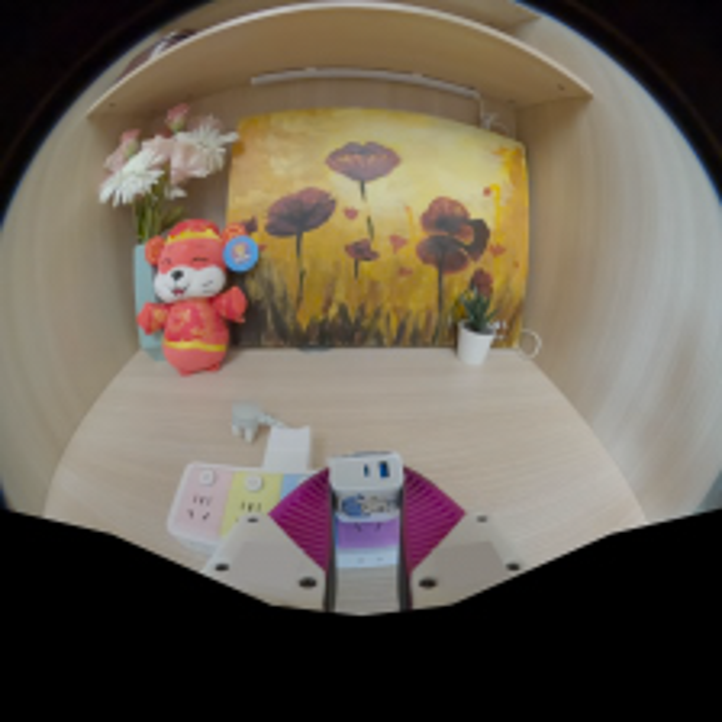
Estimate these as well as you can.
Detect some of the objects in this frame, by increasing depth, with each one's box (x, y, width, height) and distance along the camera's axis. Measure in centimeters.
- white power adapter: [329, 451, 74, 71]; 12.5 cm
- colorful power strip: [168, 461, 145, 93]; 17.2 cm
- white power plug: [232, 403, 55, 39]; 25.9 cm
- blue vase: [132, 245, 32, 116]; 32.2 cm
- red plush toy: [135, 219, 113, 155]; 33.6 cm
- yellow flower painting: [226, 110, 303, 238]; 38.1 cm
- small potted plant: [458, 271, 38, 93]; 41.6 cm

